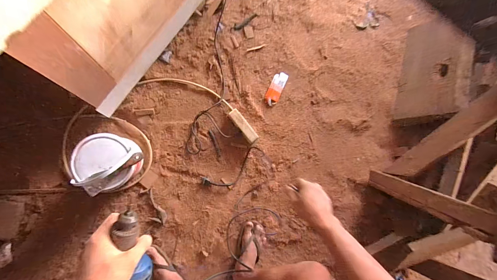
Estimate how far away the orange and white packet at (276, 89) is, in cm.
106.4
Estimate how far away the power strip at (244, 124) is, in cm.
99.8
